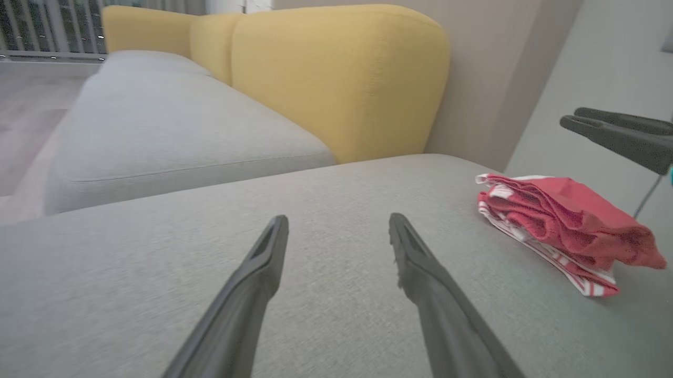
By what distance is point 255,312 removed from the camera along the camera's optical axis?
2.84 inches

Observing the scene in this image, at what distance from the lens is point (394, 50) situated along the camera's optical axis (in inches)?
22.86

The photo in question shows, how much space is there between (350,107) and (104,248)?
0.566 metres

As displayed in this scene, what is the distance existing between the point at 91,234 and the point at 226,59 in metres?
1.505

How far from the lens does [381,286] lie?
21.6cm

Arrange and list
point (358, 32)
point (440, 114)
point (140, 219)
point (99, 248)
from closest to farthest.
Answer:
point (99, 248) → point (140, 219) → point (358, 32) → point (440, 114)

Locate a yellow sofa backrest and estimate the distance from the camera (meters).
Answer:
(342,79), 0.650 meters

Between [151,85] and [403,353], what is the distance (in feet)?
3.510

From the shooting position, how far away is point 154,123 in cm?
53.6

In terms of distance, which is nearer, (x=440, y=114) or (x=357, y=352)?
(x=357, y=352)

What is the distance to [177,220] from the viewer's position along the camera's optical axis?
0.261 meters

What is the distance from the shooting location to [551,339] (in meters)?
0.203

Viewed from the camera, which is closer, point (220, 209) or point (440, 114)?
point (220, 209)

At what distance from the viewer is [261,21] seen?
102.9 cm

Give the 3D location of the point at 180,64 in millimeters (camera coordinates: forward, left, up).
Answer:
(1546, 963, 837)

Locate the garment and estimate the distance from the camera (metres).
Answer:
(562, 226), 0.268 metres

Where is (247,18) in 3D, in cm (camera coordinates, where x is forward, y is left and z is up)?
(119.1, 42.2, 86.3)

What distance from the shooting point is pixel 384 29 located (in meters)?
0.568

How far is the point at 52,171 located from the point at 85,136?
11.2 centimetres
